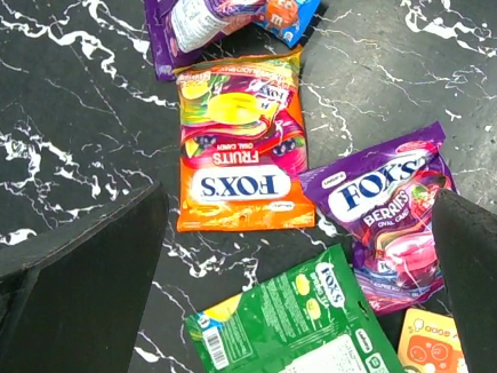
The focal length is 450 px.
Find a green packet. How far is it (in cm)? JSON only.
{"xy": [296, 344], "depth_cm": 40.7}
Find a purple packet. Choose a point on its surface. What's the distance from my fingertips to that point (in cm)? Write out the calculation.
Where the fingertips would meet: at (296, 199), depth ≈ 14.9 cm
Purple packet: at (377, 191), depth ≈ 37.7 cm
Forward = object depth − fingertip depth = 37.7 − 14.9 = 22.8 cm
Right of the fingertips ≈ 6.5 cm
Down from the fingertips ≈ 2.2 cm
Total distance = √(forward² + right² + down²) = √(22.8² + 6.5² + 2.2²) = 23.8 cm
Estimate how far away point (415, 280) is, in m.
0.386
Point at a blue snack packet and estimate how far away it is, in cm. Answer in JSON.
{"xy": [294, 1], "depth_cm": 43.0}
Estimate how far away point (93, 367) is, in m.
0.099
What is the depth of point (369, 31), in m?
0.441
